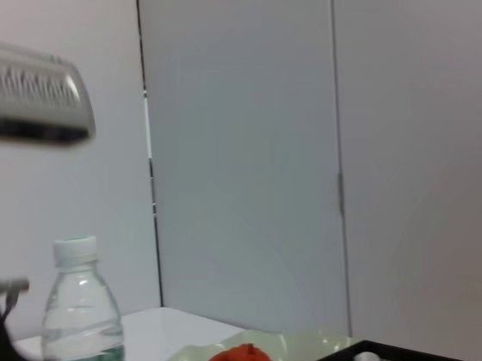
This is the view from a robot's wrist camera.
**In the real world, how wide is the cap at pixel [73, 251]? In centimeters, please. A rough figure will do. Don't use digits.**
Two centimetres.

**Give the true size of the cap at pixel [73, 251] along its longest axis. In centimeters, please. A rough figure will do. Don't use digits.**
Three centimetres.

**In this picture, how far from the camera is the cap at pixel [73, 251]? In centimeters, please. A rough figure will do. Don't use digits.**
Thirty-eight centimetres.

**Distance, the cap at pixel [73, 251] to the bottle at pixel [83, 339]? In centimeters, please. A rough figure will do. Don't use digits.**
Six centimetres.

